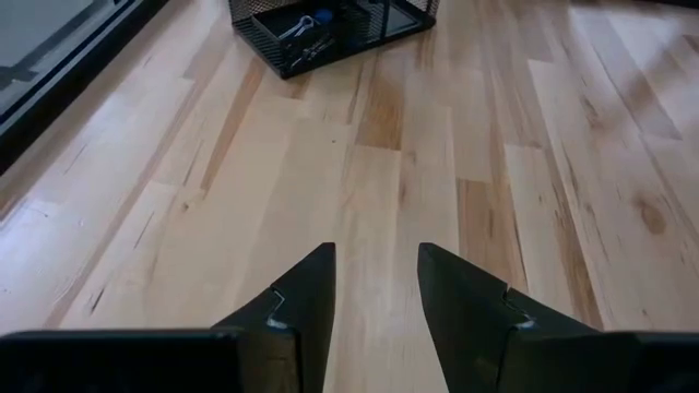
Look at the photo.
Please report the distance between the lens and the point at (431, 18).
It's 41.3 centimeters away.

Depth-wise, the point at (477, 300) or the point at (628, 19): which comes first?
The closer one is the point at (477, 300).

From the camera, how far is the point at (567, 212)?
It's 27.0 centimeters away.

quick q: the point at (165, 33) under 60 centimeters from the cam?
Yes

